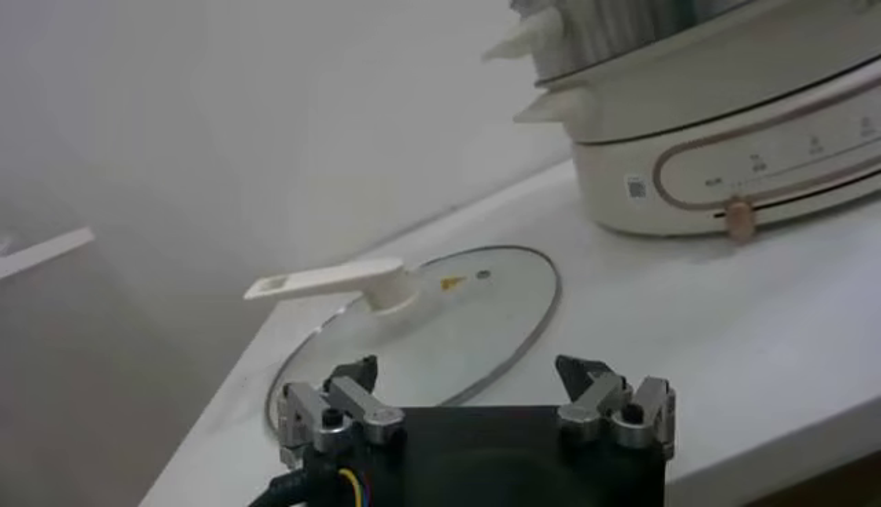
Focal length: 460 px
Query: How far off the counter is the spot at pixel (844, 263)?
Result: 0.0 cm
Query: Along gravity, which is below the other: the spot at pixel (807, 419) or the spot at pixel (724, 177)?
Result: The spot at pixel (807, 419)
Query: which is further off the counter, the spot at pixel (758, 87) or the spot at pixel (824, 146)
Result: The spot at pixel (758, 87)
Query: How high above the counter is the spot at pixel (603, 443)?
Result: 7.4 cm
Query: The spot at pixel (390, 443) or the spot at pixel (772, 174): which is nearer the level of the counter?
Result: The spot at pixel (772, 174)
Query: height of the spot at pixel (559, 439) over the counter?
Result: 7.9 cm
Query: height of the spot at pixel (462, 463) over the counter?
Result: 9.1 cm
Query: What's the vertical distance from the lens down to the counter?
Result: 17.8 cm
